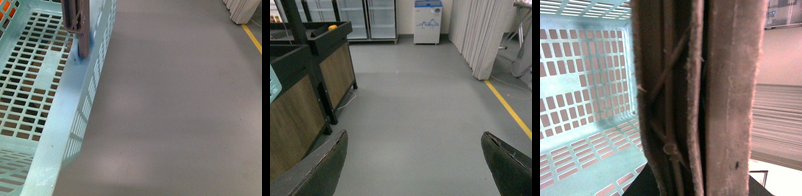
the spot at pixel [325, 144] depth value	83 mm
the spot at pixel [318, 75] depth value	1118 mm
the spot at pixel [276, 134] depth value	803 mm
the spot at pixel [303, 68] depth value	979 mm
the spot at pixel [517, 190] depth value	74 mm
the spot at pixel [321, 88] depth value	1157 mm
